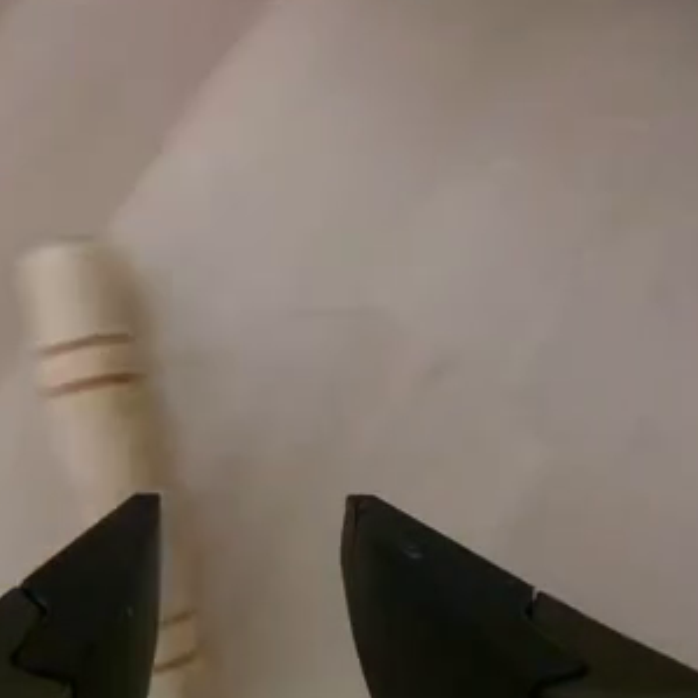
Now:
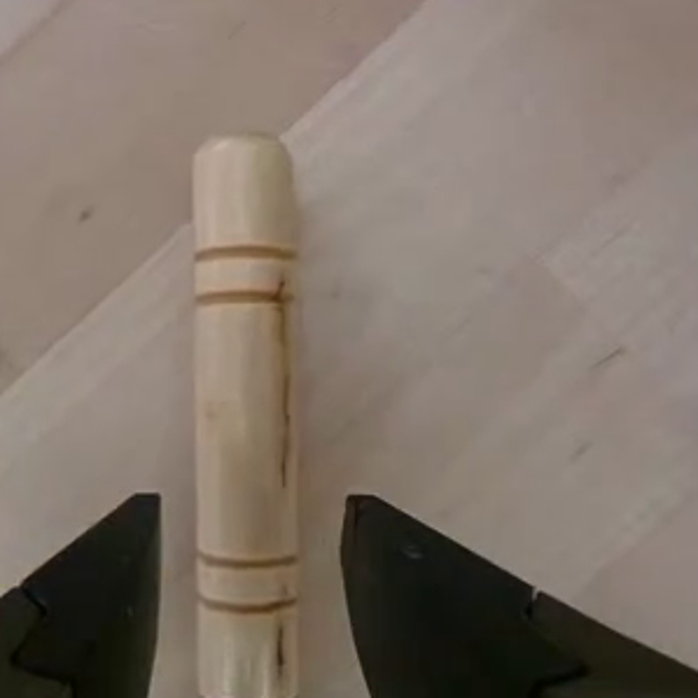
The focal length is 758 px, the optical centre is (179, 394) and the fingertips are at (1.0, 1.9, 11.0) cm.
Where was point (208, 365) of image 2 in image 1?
[69, 448]
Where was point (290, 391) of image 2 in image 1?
[155, 461]
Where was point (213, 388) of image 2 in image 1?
[77, 467]
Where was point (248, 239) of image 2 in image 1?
[90, 330]
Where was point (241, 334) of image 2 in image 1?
[96, 416]
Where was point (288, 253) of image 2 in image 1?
[129, 337]
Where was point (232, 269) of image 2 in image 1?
[80, 360]
